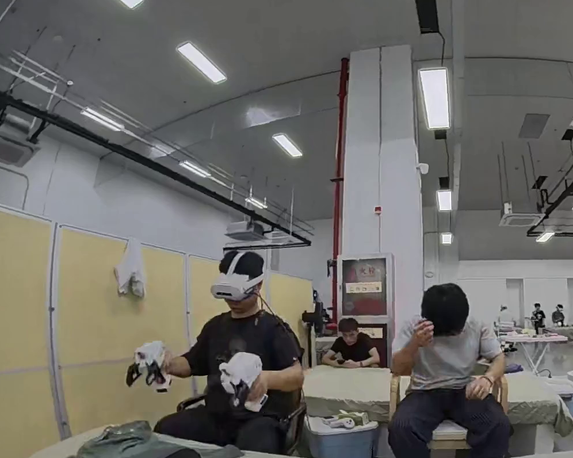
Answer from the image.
Input: What's the distance to the spot at (160, 165) from the camera position?
Output: About 6.37 m.
Input: What's the distance to the spot at (470, 52) from the camera position?
Output: About 4.55 m.
Input: What's the distance to the spot at (488, 374) from the camera position?
Output: About 1.12 m.
